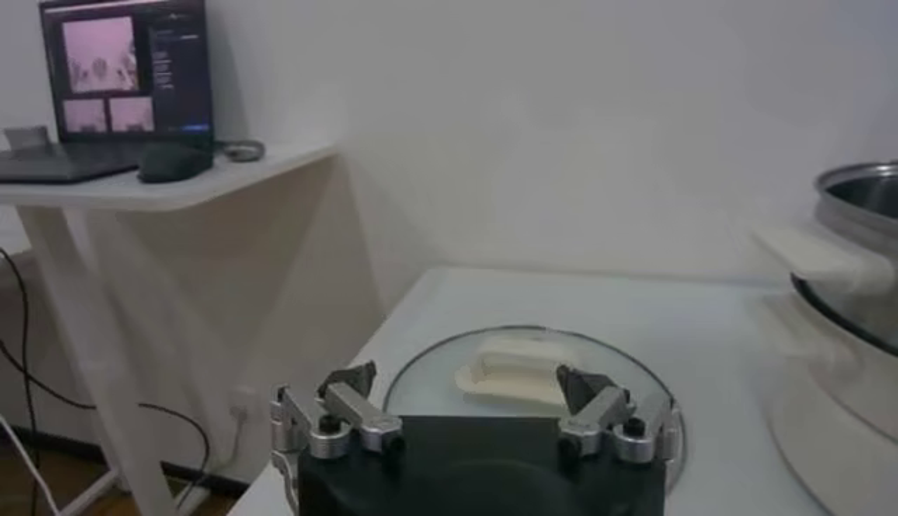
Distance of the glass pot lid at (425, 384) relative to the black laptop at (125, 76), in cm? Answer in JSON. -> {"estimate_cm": 75.2}
